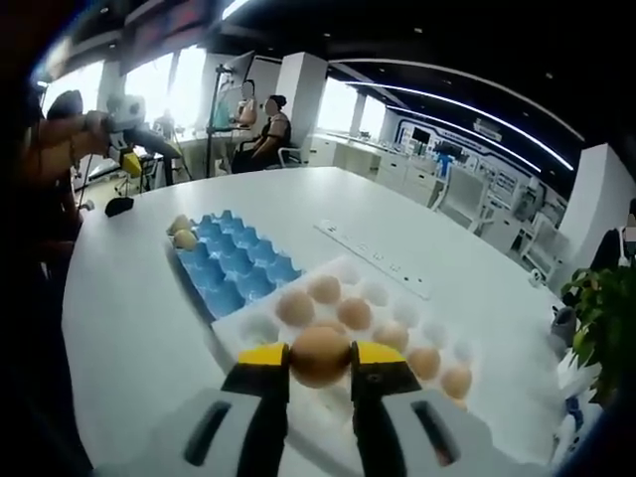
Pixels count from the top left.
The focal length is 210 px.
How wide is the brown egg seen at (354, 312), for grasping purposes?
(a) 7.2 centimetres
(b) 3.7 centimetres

b

